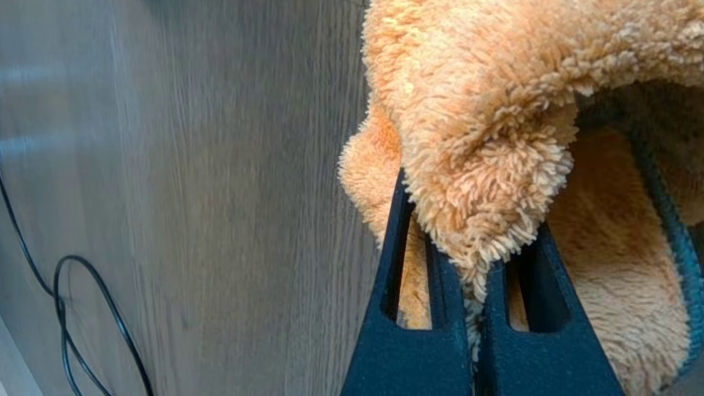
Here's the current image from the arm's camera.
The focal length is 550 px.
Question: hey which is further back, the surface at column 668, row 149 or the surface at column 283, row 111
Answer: surface at column 283, row 111

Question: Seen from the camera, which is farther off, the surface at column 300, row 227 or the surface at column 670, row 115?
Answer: surface at column 300, row 227

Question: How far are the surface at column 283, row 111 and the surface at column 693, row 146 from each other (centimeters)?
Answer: 21.3

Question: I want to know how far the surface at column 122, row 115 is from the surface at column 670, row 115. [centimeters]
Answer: 43.9

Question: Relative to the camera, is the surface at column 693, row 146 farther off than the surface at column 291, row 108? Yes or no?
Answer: No.

